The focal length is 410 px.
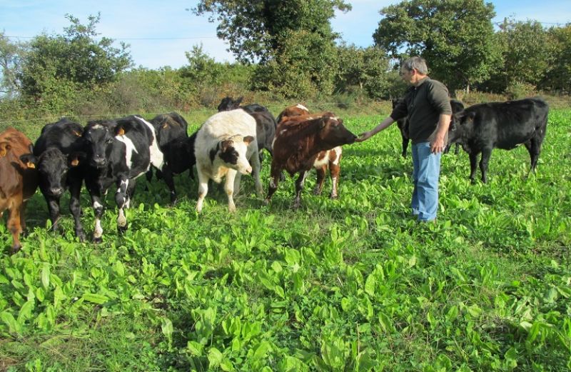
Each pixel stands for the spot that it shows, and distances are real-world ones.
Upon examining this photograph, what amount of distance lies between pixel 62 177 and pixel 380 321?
4723 mm

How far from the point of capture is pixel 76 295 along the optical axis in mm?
3900

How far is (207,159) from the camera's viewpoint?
22.9ft

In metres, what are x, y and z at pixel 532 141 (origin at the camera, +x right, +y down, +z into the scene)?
(5.22, -0.94, 8.66)

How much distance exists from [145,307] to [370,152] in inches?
346

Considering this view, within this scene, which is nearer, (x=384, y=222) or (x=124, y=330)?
(x=124, y=330)

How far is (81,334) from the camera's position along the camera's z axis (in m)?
3.45

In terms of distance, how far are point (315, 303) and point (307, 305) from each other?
0.07 metres

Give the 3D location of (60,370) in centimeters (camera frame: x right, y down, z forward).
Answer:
(-165, 136, 300)

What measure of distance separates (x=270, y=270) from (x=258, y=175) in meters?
3.93

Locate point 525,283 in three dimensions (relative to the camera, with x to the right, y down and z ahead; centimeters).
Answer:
(229, 93, 390)

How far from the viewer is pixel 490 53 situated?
132 feet

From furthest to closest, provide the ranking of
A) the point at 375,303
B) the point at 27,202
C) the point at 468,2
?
1. the point at 468,2
2. the point at 27,202
3. the point at 375,303

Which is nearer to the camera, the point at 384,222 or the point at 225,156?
the point at 384,222

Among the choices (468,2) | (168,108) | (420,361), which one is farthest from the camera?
(468,2)

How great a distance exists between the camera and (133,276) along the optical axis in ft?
14.2

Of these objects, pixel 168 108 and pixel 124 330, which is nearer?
pixel 124 330

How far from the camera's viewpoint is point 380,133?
15633 mm

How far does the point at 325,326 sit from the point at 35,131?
17.6m

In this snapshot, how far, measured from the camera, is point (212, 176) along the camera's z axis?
710 cm

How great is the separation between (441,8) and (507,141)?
43.6 m

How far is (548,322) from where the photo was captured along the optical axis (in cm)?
323

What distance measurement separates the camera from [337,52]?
3647 centimetres
